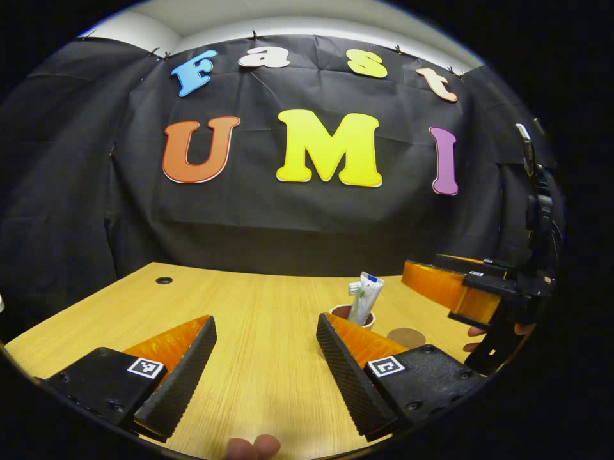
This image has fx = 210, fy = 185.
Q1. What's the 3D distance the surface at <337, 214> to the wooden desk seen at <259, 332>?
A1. 17.6 inches

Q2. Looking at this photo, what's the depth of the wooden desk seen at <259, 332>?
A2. 12.7 inches

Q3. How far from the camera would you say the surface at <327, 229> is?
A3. 24.9 inches

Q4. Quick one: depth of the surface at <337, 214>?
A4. 24.9 inches

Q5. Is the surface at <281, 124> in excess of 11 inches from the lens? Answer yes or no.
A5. Yes

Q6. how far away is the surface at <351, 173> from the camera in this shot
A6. 24.9 inches

